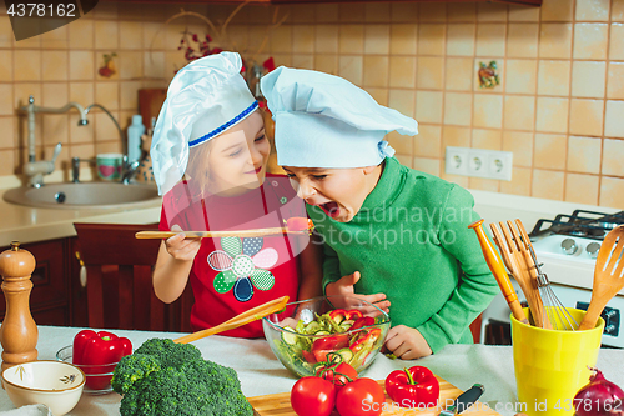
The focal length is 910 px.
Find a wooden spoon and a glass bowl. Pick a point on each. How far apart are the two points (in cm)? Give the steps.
Wooden spoon: at (238, 320), depth ~ 152.3 cm
Glass bowl: at (325, 335), depth ~ 144.6 cm
Difference across the image ~ 14.4 cm
Depth difference = 152.3 - 144.6 = 7.7 cm
Distance = sqrt(difference across the image**2 + depth difference**2) = sqrt(14.4**2 + 7.7**2) = 16.3 cm
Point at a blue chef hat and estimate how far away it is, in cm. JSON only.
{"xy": [328, 120], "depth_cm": 148.5}
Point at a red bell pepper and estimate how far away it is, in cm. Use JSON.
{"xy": [99, 355], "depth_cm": 147.4}
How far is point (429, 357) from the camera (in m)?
1.584
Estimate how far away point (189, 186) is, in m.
1.798
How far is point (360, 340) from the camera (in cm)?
146.1
